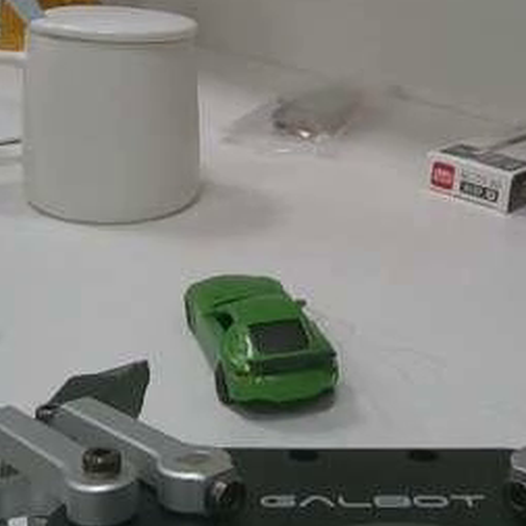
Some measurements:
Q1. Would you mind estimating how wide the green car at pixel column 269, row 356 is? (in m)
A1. 0.03

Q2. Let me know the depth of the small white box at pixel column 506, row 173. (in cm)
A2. 45

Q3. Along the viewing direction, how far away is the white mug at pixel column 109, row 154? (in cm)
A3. 40

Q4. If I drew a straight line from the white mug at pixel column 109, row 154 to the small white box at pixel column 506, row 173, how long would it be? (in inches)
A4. 8

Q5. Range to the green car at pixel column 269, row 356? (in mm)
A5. 257

